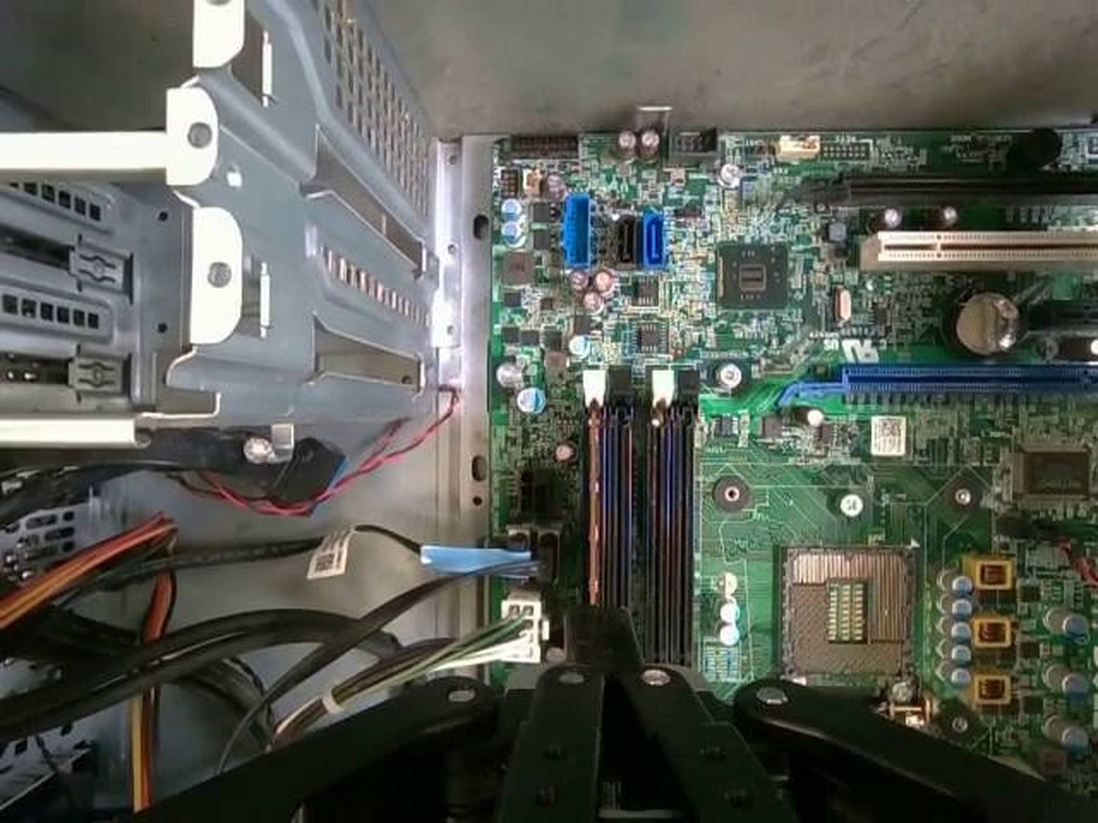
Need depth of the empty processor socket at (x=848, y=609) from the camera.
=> 22.2 cm
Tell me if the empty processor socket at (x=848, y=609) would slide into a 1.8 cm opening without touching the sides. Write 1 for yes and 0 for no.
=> 0
